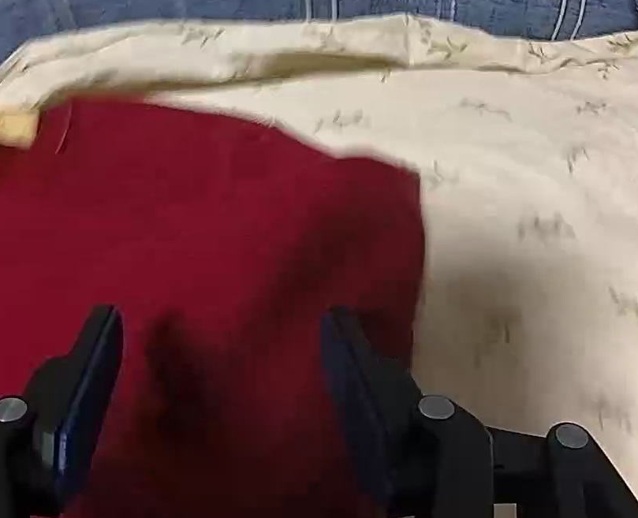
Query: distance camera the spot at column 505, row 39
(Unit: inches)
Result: 9.5 inches from the camera.
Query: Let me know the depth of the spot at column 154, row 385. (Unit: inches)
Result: About 4.3 inches.
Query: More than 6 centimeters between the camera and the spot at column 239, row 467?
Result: yes
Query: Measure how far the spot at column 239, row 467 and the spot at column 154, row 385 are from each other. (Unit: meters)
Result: Just about 0.028 meters.
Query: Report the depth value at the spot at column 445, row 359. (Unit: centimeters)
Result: That's 15.5 centimeters.
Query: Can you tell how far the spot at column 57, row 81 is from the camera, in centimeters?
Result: It's about 22.3 centimeters away.
